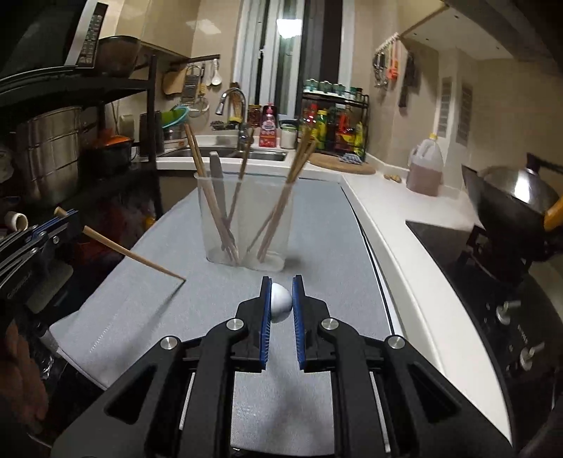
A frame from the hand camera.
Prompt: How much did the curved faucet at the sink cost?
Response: I can't tell from the photo what the faucet cost.

Prompt: Range to the point at [337, 75]?
Response: approximately 113.1 cm

Prompt: Is the distance from the camera to the mat at [132, 288] greater than the distance to the white utensil at [280, 303]?
Response: yes

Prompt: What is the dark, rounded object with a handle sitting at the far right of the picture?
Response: It is a wok-like pan on the stove.

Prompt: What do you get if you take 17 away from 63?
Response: Taking 17 away from 63 leaves 46.

Prompt: From where this photo was taken, how far away is the point at [274, 390]?
Response: approximately 18.5 cm

Prompt: Is the point at [246, 363] less than 4 cm out from the lens?
Response: no

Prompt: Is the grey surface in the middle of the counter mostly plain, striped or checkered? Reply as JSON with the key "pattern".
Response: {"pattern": "plain"}

